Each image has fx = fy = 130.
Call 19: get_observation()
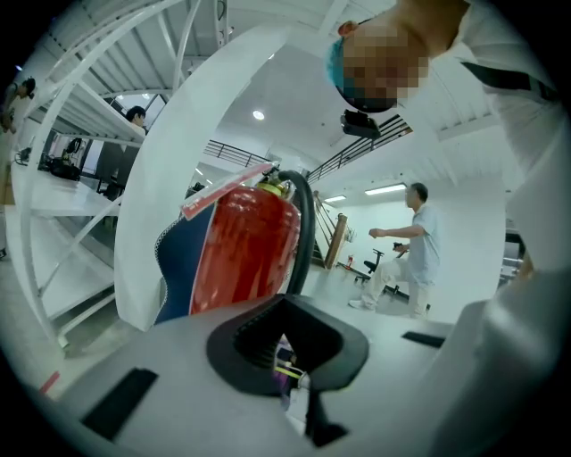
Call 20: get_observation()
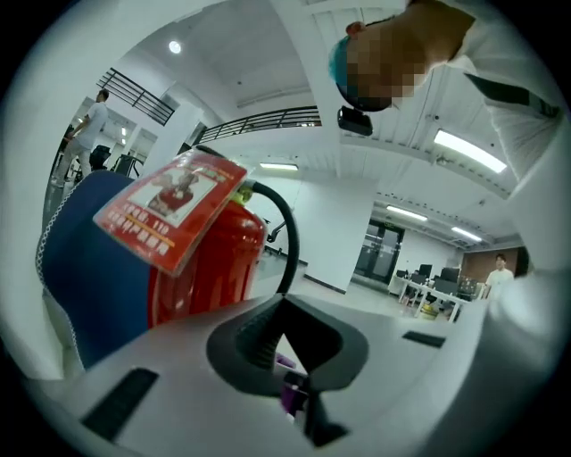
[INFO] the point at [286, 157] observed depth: 3.22 m.
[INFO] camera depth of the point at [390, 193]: 2.92 m.
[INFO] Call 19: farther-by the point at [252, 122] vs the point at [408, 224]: 2.67 m.
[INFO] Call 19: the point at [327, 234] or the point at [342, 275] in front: The point at [342, 275].
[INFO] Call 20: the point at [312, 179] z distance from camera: 3.36 m.
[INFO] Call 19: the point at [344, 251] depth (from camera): 3.82 m.
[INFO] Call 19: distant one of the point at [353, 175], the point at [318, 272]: The point at [353, 175].
